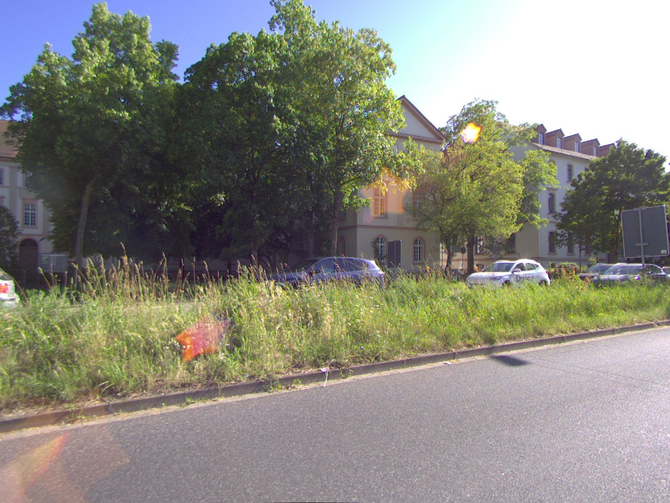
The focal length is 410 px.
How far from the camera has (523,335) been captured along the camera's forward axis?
7530 mm

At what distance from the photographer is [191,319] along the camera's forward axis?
5.20m

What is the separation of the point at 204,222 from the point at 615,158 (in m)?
37.1

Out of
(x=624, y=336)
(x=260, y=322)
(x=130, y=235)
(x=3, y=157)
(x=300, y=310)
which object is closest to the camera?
(x=260, y=322)

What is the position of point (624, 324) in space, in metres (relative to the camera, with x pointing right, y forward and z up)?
(6.38, 9.42, -1.55)

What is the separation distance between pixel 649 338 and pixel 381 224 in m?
27.9

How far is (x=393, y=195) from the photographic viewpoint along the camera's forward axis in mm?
36466

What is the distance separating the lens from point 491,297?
882 centimetres

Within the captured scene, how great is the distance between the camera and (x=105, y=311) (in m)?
4.93

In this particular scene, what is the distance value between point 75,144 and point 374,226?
23484 mm

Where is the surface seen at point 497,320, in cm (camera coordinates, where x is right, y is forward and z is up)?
(300, 778, -122)

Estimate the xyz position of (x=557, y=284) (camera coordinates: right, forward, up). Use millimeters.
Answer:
(5969, 11375, -865)

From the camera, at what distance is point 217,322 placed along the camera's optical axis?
16.9 feet

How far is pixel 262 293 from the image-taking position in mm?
6475

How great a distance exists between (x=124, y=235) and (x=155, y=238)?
2.54 meters

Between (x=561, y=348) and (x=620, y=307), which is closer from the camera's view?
(x=561, y=348)

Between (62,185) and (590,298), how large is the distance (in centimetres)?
2118

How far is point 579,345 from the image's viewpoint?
291 inches

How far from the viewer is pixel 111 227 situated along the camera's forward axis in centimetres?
2248

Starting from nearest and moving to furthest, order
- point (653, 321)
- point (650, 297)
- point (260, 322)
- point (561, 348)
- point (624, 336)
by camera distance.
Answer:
point (260, 322)
point (561, 348)
point (624, 336)
point (653, 321)
point (650, 297)

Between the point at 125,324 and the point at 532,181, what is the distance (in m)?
43.8

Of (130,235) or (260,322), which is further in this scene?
(130,235)

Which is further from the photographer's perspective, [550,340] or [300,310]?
[550,340]
